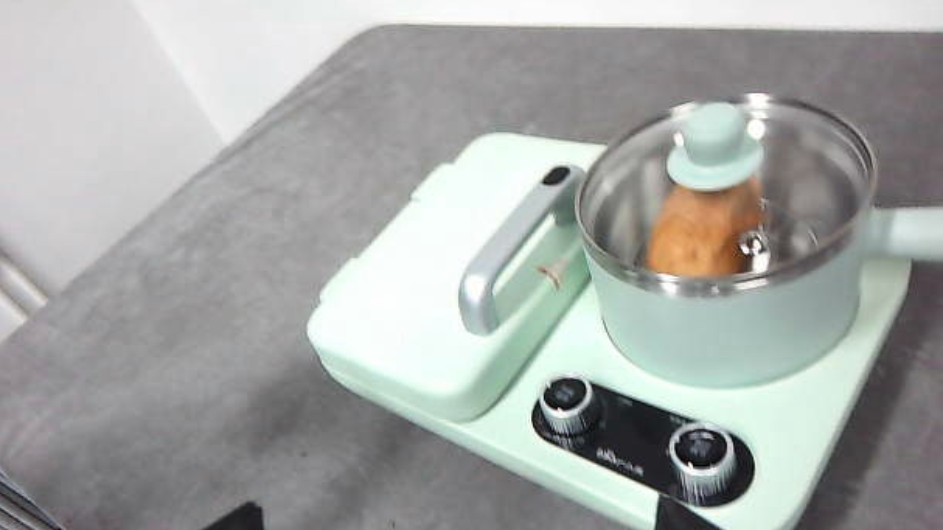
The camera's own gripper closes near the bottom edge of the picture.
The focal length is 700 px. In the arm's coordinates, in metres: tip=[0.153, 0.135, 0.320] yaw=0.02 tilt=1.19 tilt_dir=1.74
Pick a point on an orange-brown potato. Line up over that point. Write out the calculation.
Orange-brown potato: pixel (699, 226)
Going straight down, the gripper lands: below the image
Gap right in the image: about 0.085 m
Gap up in the image: about 0.261 m
Image right, in the arm's axes = (cos(yaw), sin(yaw)) = (cos(0.02), sin(0.02)) = (1.000, 0.020)
Image up, in the arm's axes = (-sin(yaw), cos(yaw)) = (-0.020, 1.000)
Move = gap right * image right + gap up * image up = 0.085 * (1.000, 0.020) + 0.261 * (-0.020, 1.000) = (0.080, 0.263) m
Goal = tip + move = (0.153, 0.135) + (0.080, 0.263) = (0.233, 0.398) m
Length of the move = sqrt(0.080^2 + 0.263^2) = 0.275 m
Lined up to begin with (within 0.02 m)? 0.275 >= 0.02, so no
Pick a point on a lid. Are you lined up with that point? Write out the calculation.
Lid: pixel (810, 159)
Going straight down, the gripper lands: below the image
Gap right in the image: about 0.156 m
Gap up in the image: about 0.303 m
Image right, in the arm's axes = (cos(yaw), sin(yaw)) = (cos(0.02), sin(0.02)) = (1.000, 0.020)
Image up, in the arm's axes = (-sin(yaw), cos(yaw)) = (-0.020, 1.000)
Move = gap right * image right + gap up * image up = 0.156 * (1.000, 0.020) + 0.303 * (-0.020, 1.000) = (0.150, 0.306) m
Goal = tip + move = (0.153, 0.135) + (0.150, 0.306) = (0.303, 0.441) m
Length of the move = sqrt(0.150^2 + 0.306^2) = 0.341 m
Lined up (within 0.02 m)? 0.341 >= 0.02, so no
